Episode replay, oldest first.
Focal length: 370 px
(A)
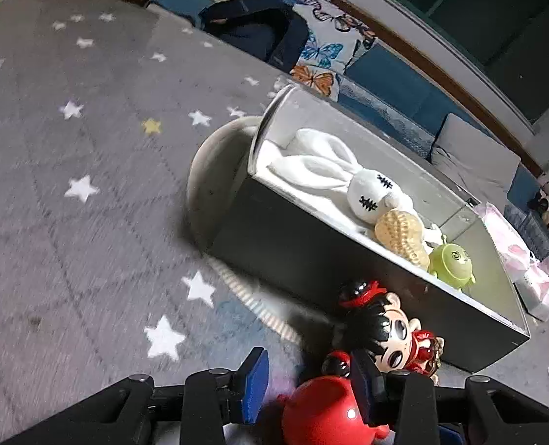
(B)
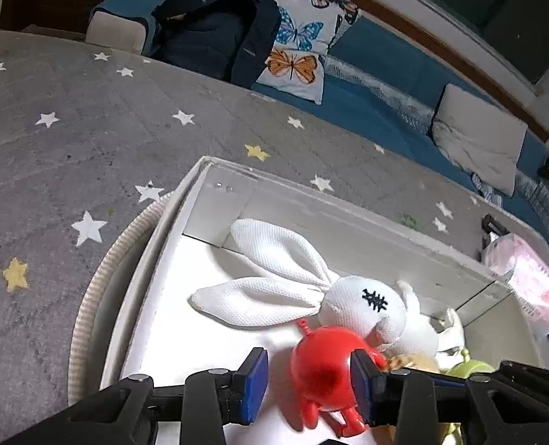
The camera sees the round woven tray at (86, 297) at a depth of 0.193 m.
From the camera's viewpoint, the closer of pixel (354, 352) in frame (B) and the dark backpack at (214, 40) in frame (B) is pixel (354, 352) in frame (B).
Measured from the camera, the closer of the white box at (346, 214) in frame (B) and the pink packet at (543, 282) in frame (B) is the white box.
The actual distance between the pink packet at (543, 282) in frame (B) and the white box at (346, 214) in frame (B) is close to 0.310 m.
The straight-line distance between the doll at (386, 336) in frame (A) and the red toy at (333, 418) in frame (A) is 0.066 m.
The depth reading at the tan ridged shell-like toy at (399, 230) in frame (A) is 0.310 m.
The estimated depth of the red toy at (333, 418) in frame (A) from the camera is 0.146 m.
